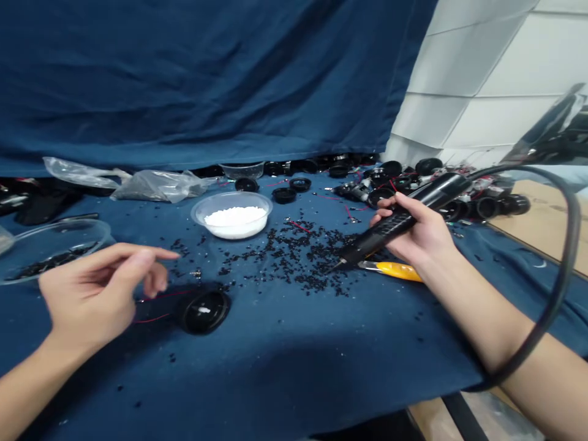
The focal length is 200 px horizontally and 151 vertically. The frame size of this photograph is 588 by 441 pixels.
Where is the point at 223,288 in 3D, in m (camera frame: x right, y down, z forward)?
(-0.101, 0.130, 0.279)

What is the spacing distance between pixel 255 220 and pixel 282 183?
24.1 cm

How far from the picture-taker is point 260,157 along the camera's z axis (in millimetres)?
550

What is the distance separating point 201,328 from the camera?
229 millimetres

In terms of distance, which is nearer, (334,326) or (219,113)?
(334,326)

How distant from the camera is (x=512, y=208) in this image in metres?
0.386

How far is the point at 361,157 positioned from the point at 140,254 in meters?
0.669

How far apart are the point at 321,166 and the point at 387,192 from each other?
283mm

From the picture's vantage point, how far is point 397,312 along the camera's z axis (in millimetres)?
250

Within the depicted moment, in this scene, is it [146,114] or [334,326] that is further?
[146,114]

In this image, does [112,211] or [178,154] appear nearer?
[112,211]

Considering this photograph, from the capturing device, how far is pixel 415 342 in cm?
22.0

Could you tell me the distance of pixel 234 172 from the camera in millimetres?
569

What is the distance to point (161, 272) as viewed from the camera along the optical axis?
18.5 centimetres

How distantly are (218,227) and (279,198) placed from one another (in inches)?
6.94

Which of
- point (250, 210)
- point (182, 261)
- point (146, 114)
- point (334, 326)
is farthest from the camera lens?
point (146, 114)

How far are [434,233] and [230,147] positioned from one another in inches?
20.86

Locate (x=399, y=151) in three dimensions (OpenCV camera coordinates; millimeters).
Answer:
(330, -287, 608)

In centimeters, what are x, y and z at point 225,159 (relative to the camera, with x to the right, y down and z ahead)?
(-18.7, -22.2, 54.0)

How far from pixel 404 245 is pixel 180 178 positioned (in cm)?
51.9

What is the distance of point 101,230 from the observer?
295mm

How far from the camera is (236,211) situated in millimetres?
400

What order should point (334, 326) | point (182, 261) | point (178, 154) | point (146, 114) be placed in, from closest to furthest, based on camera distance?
point (334, 326), point (182, 261), point (146, 114), point (178, 154)
